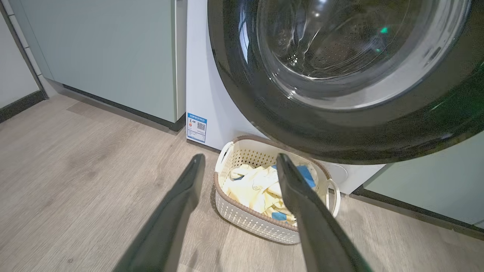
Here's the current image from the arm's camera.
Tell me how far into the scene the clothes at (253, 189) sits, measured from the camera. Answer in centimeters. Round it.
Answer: About 46 centimeters from the camera.
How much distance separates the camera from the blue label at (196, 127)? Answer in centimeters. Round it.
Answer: Approximately 62 centimeters.
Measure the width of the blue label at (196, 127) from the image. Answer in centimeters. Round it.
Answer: Around 7 centimeters, I'd say.
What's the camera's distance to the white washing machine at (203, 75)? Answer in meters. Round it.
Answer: Approximately 0.48 meters.
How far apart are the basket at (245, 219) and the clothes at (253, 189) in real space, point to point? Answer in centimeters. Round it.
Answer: Straight line: 7 centimeters.
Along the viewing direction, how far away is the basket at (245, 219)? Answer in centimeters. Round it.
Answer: 43 centimeters, roughly.
